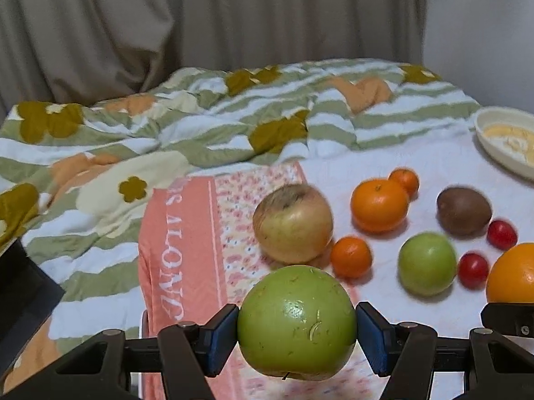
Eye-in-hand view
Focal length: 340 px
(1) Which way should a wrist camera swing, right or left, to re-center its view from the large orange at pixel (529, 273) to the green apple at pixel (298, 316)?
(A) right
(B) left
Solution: B
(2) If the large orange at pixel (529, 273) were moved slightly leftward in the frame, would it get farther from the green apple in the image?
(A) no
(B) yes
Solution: A
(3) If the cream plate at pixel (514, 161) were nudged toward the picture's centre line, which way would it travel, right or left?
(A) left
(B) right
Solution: A
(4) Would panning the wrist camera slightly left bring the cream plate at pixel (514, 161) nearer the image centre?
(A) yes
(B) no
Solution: B
